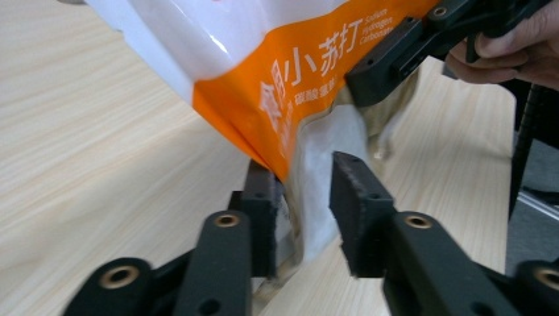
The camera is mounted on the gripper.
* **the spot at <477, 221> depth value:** 21.9 cm.
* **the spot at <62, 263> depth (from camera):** 15.5 cm.
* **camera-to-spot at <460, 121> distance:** 30.4 cm.
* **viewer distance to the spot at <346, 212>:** 8.8 cm.
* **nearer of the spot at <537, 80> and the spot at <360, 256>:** The spot at <360, 256>.
